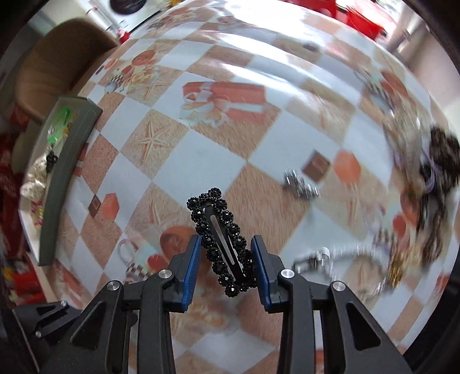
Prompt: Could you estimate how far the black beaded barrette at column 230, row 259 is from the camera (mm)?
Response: It's 118 millimeters away.

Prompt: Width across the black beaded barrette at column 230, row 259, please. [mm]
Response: I'd put it at 26 millimeters.

